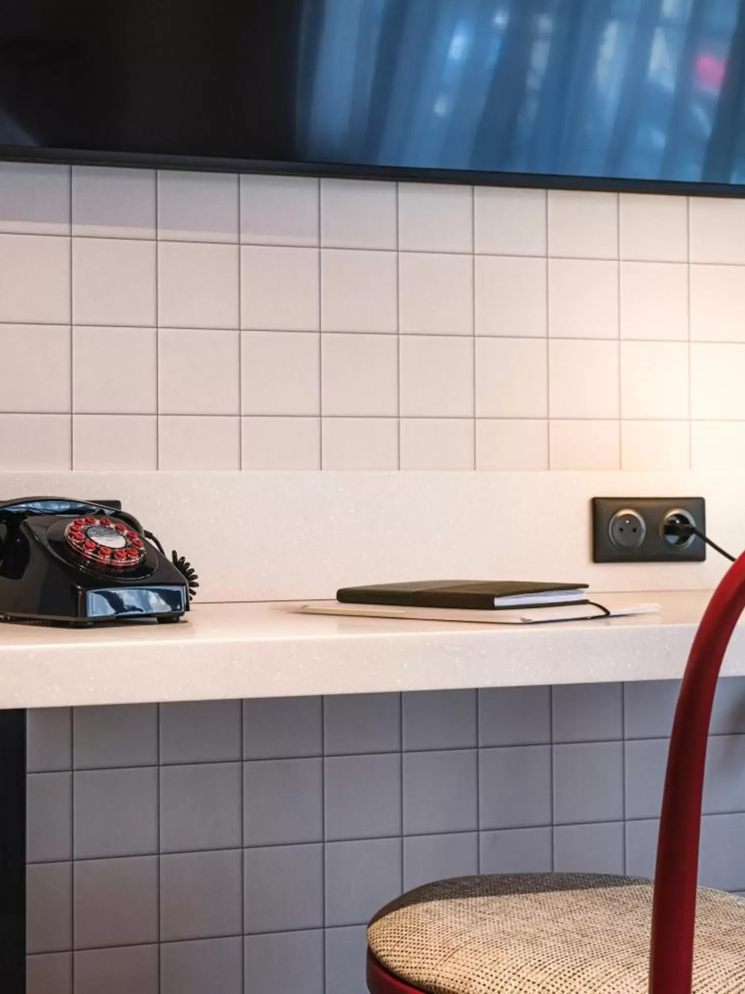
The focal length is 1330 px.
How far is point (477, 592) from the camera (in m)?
1.386
